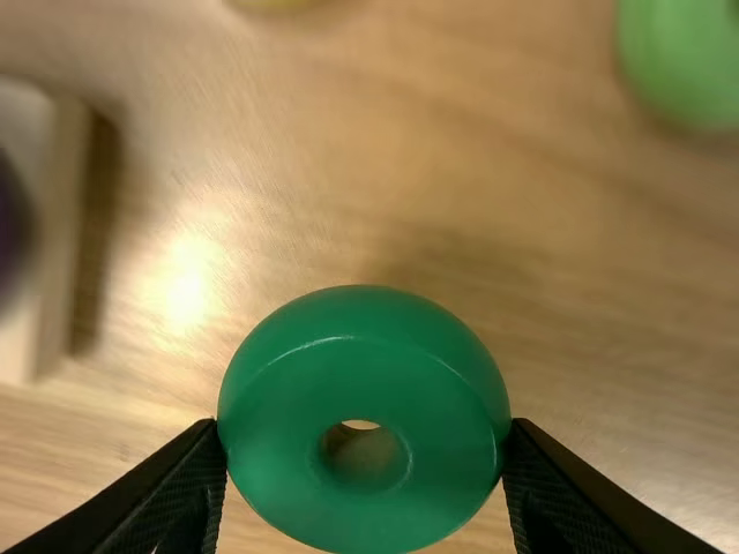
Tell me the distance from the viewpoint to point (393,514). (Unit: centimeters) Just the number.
9.0

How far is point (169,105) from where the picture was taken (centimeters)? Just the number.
12.8

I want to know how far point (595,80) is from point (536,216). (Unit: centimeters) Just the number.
3.8

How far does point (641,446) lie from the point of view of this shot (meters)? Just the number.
0.141

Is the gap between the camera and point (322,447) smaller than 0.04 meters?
Nope

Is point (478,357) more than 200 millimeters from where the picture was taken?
Nope

